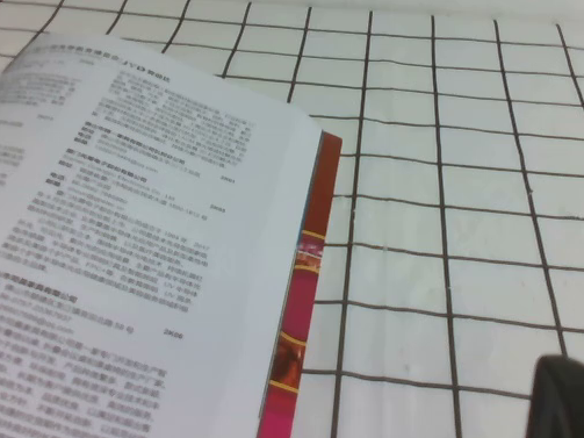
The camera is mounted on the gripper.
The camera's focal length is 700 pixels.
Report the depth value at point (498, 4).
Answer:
0.55 m
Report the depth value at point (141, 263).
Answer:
0.32 m
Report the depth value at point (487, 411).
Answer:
0.29 m
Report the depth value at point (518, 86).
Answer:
0.48 m
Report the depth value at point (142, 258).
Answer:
0.32 m
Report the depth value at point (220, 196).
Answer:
0.36 m
